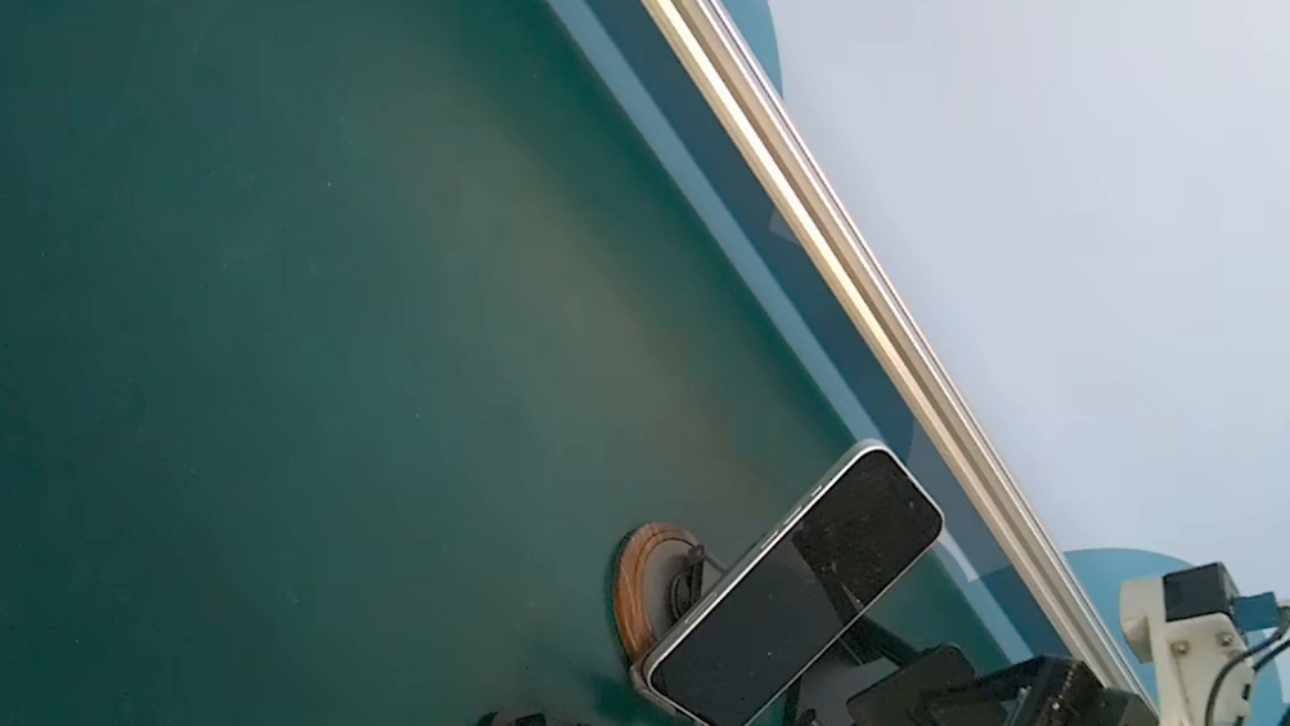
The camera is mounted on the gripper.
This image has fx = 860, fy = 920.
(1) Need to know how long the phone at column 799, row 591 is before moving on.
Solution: 14.5 centimetres
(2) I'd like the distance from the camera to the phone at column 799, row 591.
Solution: 38.3 centimetres
